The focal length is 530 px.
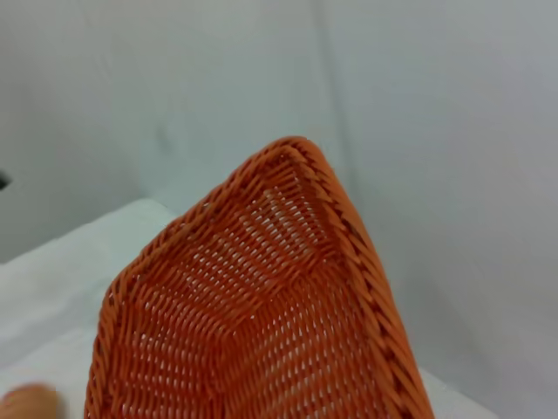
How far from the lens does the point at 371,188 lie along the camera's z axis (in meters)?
0.394

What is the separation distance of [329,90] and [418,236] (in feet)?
0.404

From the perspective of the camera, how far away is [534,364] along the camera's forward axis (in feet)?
1.178

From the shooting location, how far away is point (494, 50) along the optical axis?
26.4 cm

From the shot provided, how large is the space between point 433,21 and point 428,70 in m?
0.028

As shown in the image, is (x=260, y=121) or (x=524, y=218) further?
(x=260, y=121)

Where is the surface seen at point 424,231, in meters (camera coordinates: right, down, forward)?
(0.098, 0.015, 0.373)

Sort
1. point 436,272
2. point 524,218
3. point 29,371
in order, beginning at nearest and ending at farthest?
point 524,218
point 436,272
point 29,371

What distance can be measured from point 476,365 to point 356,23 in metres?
0.270

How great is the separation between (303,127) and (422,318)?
18.4cm

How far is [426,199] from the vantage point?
1.160ft

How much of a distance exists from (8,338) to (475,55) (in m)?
0.642

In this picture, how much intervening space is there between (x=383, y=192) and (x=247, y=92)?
15.8cm

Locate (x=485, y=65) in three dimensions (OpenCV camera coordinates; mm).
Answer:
(102, -74, 272)

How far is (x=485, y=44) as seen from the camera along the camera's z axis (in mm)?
266

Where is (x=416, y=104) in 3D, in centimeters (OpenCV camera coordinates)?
(7.9, -6.4, 32.0)

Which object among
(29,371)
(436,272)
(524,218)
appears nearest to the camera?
(524,218)

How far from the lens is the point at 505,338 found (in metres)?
0.368

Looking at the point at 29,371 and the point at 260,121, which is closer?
the point at 260,121

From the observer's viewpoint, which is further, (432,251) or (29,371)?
(29,371)

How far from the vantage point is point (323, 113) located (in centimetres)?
39.2

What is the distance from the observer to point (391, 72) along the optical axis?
1.063ft

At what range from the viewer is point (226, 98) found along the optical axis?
0.497 metres
